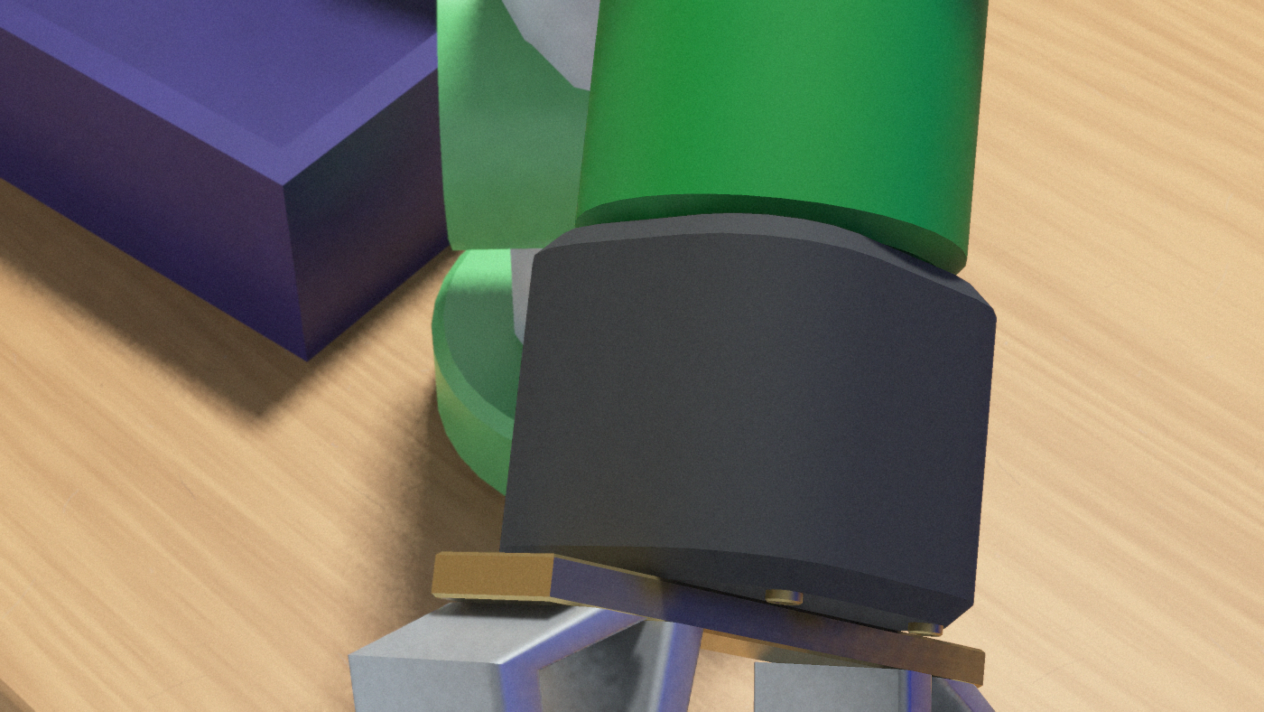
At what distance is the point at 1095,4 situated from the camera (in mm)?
925

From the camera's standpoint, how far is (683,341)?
1.095 ft

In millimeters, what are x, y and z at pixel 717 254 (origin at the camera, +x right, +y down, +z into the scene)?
(11, -14, 334)

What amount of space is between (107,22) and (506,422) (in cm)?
27.7

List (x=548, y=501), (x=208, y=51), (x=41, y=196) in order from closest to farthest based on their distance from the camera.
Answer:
(x=548, y=501), (x=41, y=196), (x=208, y=51)

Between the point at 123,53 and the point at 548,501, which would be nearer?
the point at 548,501

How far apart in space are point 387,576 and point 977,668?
37.1cm

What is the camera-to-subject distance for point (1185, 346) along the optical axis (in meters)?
0.801

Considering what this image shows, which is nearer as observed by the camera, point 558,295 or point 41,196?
point 558,295

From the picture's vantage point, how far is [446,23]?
65.6 cm

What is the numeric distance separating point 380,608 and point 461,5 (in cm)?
18.2

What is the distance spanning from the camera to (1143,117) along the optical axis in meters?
0.880

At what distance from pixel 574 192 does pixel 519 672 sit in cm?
37.2

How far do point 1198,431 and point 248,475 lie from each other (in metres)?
0.293

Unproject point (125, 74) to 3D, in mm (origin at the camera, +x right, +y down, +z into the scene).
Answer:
(-157, -88, 780)

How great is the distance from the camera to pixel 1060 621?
2.374 ft

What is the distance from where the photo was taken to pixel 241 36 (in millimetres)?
908

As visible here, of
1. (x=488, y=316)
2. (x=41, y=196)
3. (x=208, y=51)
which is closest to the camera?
(x=488, y=316)

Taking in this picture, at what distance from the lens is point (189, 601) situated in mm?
730

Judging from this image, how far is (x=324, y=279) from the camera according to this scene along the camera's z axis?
0.784 meters

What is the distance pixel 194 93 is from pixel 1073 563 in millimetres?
356

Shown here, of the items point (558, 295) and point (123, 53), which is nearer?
point (558, 295)

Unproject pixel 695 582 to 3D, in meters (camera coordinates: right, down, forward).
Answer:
(0.008, 0.030, 0.332)
